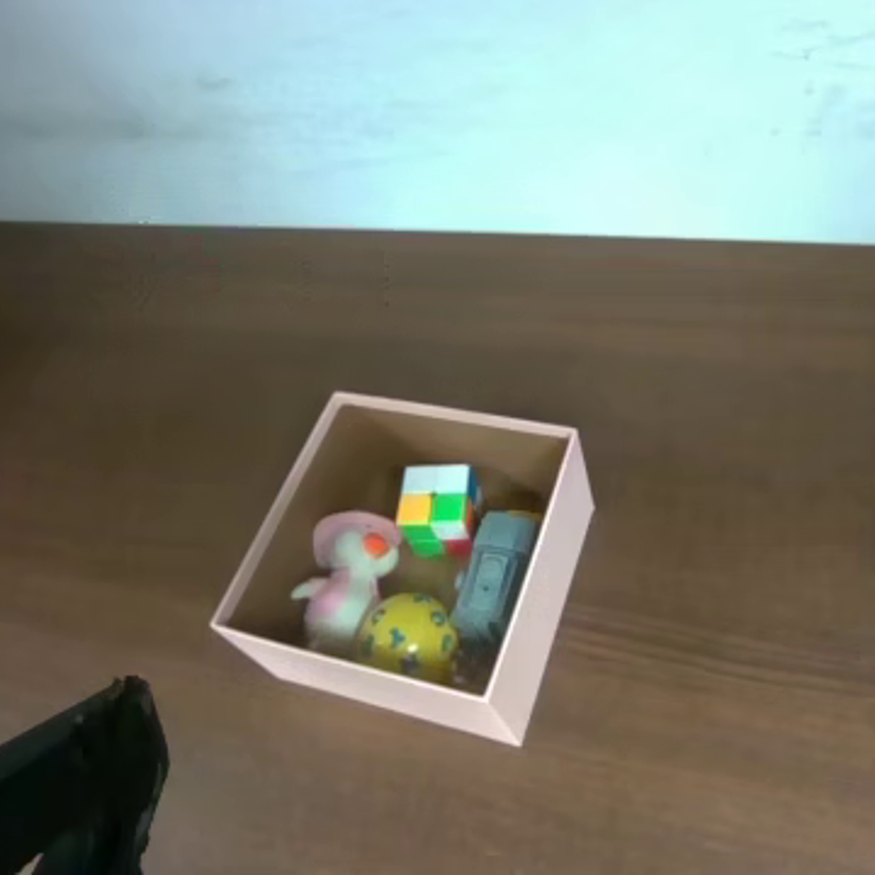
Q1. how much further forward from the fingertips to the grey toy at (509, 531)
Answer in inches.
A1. Roughly 15 in

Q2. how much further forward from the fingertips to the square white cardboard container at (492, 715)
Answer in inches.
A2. Roughly 11 in

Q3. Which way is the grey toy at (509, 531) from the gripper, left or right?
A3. Left

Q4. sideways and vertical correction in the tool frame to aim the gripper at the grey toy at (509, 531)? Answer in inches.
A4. Left 1 in, then down 8 in

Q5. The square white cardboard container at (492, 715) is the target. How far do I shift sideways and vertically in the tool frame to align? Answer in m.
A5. Left 0.03 m, then down 0.26 m

